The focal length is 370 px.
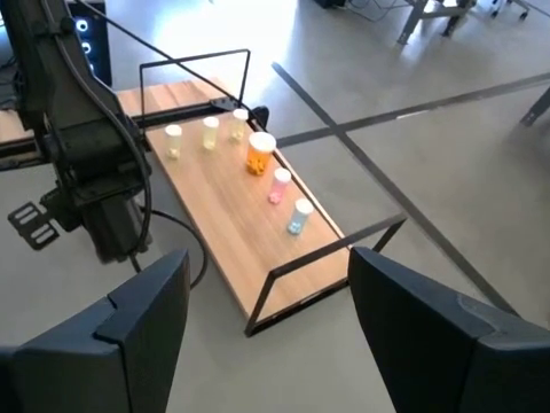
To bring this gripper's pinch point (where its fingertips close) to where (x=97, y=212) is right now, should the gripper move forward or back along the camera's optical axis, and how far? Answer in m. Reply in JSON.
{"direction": "forward", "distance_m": 0.239}

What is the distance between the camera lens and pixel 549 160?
8.275 ft

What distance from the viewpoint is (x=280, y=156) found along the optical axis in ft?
2.406

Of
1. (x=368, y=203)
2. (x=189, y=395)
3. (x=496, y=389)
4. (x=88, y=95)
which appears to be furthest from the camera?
(x=368, y=203)

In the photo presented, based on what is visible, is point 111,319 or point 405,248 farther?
point 405,248

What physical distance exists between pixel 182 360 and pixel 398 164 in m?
1.970

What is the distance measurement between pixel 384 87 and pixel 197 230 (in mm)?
2510

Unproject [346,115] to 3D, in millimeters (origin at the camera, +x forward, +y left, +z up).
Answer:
(2431, -451, 581)

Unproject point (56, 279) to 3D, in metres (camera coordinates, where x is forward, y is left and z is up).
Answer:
(0.506, 0.311, -0.104)

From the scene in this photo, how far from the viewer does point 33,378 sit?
0.037m

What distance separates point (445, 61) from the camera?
10.400ft

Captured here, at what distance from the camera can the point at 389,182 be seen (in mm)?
2096

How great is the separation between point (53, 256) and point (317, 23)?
3.218 metres

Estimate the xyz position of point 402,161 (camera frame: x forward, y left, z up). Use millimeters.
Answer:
(2237, -735, 263)

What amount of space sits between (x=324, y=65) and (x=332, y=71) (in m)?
0.080

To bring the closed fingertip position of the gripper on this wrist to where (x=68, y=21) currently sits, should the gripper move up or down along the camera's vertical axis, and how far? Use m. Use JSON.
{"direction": "up", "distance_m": 0.179}

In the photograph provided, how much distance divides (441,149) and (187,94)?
1.979 meters

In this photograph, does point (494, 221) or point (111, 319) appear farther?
point (494, 221)

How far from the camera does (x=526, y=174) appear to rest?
238.0cm

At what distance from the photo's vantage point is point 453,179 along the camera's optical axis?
2.219m

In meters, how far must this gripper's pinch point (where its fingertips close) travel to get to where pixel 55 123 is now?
0.278

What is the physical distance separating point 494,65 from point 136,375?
12.819ft

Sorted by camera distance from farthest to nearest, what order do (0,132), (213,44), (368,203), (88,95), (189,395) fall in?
(213,44)
(368,203)
(0,132)
(189,395)
(88,95)

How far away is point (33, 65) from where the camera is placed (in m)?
0.311

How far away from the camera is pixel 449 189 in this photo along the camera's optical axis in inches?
85.04

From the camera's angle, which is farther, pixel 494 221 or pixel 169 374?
pixel 494 221

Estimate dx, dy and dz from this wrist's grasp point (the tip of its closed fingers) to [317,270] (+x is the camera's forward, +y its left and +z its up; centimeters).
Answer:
(45.1, -6.1, -7.6)
